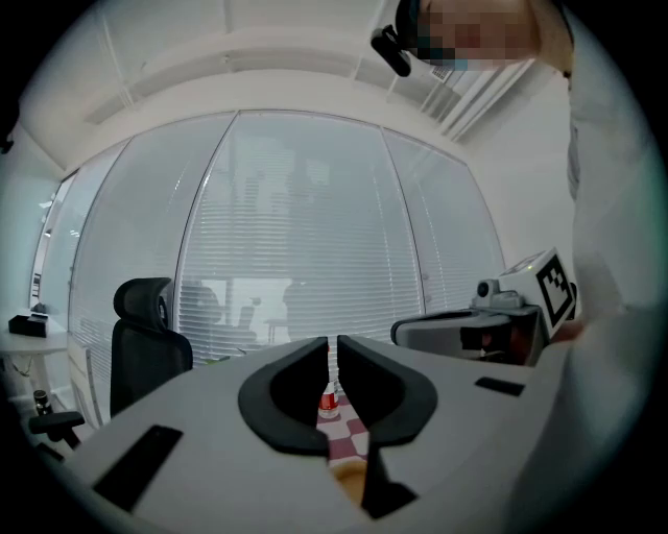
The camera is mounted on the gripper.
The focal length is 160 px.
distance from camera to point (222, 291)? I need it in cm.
51.8
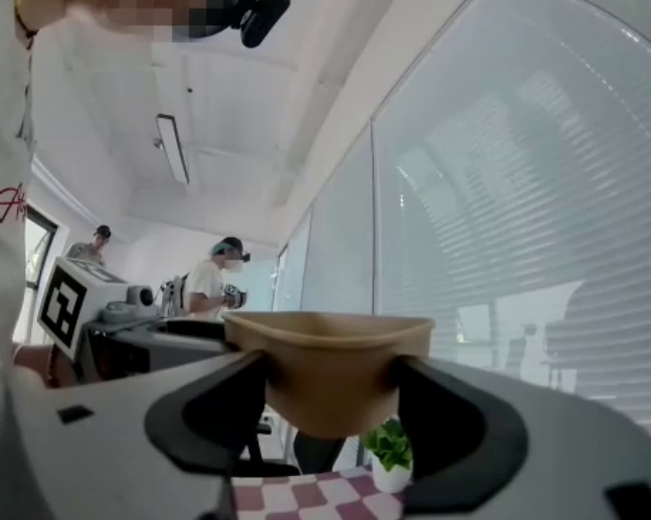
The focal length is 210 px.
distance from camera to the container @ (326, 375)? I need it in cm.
8.0
